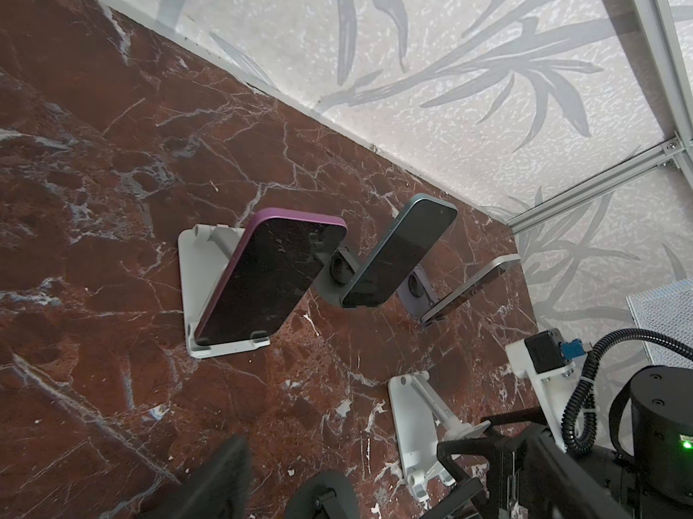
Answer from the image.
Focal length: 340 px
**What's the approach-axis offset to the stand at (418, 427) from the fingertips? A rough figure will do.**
0.23 metres

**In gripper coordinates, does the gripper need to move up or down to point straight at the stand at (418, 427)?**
Down

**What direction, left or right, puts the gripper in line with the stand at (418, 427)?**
Right

